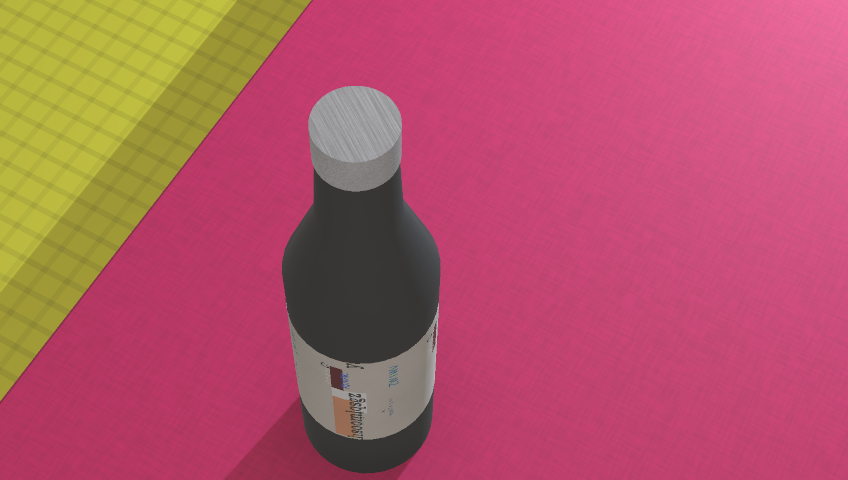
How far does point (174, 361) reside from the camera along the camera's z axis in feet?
2.166

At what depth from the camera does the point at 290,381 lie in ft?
2.153

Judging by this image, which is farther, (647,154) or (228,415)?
(647,154)

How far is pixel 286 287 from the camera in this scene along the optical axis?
1.717ft

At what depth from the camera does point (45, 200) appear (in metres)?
1.574

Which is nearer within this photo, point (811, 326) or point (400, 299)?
point (400, 299)

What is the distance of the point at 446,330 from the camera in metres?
0.671

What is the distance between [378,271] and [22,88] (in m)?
1.256

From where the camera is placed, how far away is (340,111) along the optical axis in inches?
17.80

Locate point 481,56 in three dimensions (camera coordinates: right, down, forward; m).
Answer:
(0.031, -0.099, 0.755)

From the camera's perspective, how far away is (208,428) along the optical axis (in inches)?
25.34

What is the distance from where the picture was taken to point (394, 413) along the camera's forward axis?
58.2 centimetres

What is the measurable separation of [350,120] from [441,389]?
0.234m

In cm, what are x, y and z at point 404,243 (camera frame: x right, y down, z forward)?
(-0.7, 0.1, 49.8)

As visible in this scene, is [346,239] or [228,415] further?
[228,415]

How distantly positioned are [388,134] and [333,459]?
22.7 centimetres

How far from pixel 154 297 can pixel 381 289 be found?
210 mm
